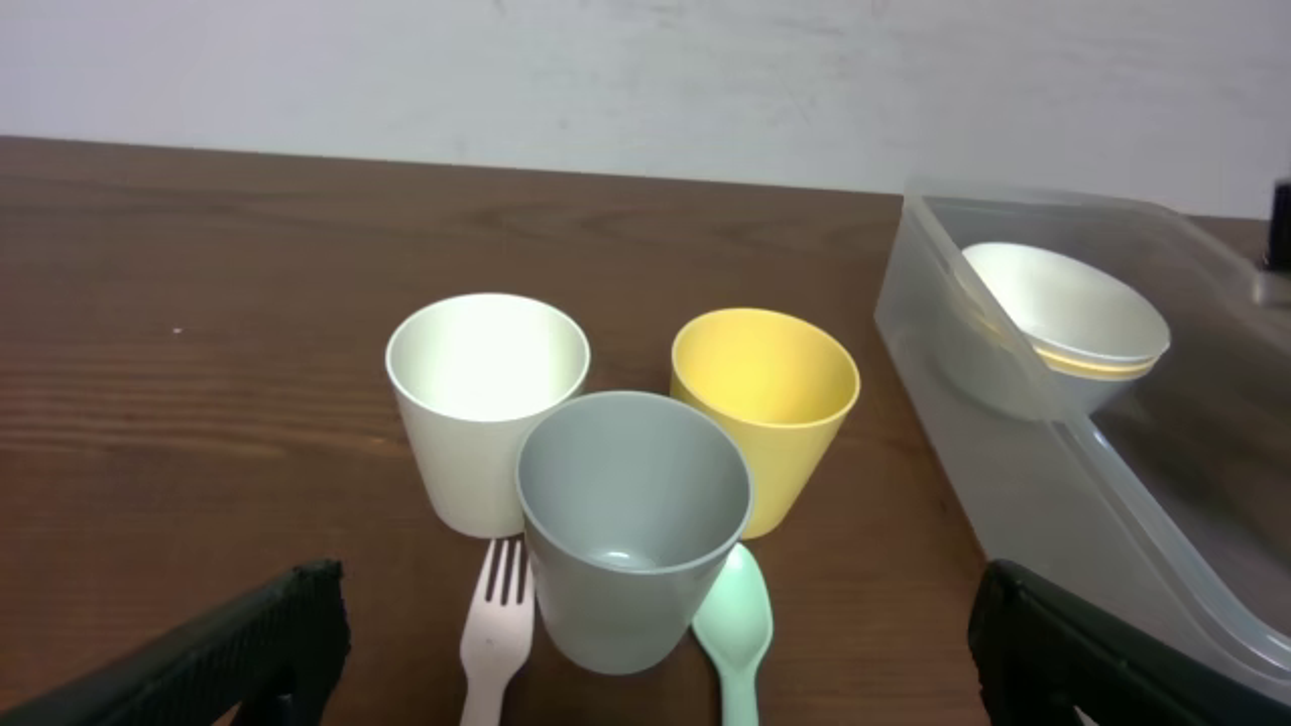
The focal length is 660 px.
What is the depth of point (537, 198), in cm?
54.8
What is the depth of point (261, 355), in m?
0.356
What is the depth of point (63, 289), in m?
0.381
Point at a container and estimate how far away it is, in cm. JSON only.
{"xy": [1126, 497], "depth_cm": 21.3}
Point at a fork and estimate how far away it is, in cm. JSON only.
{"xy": [499, 618], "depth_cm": 25.2}
